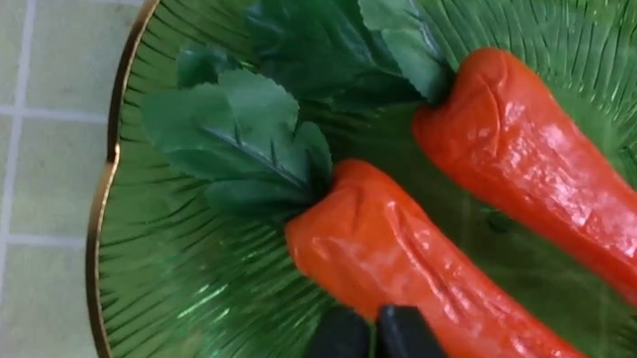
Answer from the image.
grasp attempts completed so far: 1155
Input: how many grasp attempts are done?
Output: 1155 grasp attempts
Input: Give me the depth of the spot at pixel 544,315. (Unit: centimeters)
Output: 26 cm
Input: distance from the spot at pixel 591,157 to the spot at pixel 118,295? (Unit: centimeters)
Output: 14 cm
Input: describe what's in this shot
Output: Two orange-red, carrot-shaped items with green leaves lie on a ribbed green plate with a gold rim, on a pale surface with grid lines.
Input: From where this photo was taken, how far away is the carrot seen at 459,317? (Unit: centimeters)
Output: 22 cm
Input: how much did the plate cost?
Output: Can't tell the price from a photo.
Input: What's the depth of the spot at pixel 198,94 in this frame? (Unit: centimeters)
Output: 21 cm
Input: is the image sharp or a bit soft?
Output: It's a bit soft, with a dark blurry shape at the bottom edge.
